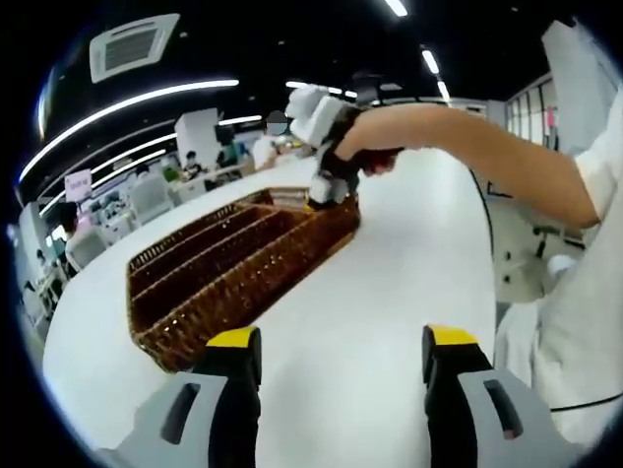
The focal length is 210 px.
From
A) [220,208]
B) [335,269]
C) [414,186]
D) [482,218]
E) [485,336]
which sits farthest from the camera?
[414,186]

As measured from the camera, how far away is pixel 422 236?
26.4cm

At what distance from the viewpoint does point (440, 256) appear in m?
0.215

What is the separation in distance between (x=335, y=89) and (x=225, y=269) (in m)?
4.591

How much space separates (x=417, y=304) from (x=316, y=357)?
101mm

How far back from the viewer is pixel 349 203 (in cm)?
30.1

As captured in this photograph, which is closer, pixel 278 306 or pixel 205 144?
pixel 278 306

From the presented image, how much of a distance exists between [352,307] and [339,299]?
0.018m

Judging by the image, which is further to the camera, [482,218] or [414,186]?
[414,186]

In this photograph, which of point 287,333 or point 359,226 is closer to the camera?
point 287,333

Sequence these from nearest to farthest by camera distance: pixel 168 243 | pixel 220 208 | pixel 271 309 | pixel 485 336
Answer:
pixel 485 336 → pixel 271 309 → pixel 168 243 → pixel 220 208

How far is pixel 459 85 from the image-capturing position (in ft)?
9.046

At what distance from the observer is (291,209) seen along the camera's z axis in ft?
1.010

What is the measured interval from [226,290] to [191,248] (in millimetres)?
170

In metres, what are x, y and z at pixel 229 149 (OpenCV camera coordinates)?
(-1.429, -1.452, 3.194)

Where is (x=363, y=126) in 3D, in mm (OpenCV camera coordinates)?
(53, -114, 195)

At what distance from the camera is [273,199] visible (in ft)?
1.559

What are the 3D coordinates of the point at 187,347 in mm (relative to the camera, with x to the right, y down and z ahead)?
(-110, 95, 138)

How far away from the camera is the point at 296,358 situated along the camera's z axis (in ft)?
0.468

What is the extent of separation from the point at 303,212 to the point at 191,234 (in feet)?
0.770

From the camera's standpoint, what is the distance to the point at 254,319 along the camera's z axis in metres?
0.188

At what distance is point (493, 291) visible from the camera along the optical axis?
5.66 inches

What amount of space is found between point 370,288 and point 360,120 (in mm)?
177
